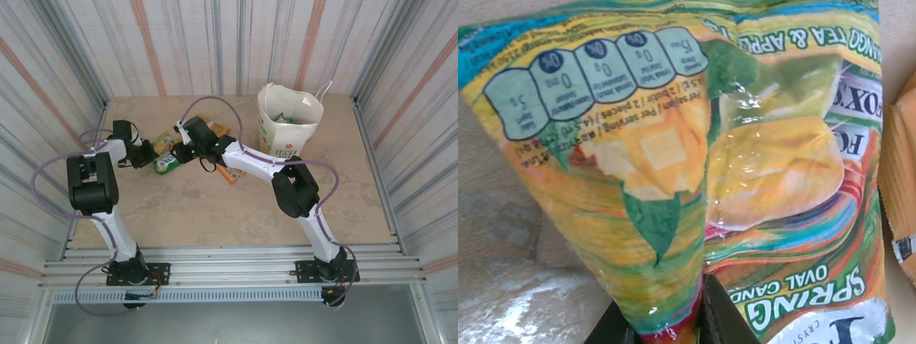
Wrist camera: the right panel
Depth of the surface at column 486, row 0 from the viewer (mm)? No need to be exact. I'd estimate 76 millimeters.
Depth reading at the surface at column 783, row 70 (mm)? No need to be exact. It's 90 millimeters away.
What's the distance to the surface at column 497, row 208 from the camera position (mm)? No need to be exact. The surface at column 497, row 208 sits about 85 millimeters away.
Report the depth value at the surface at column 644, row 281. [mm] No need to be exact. I'd say 67 millimeters.
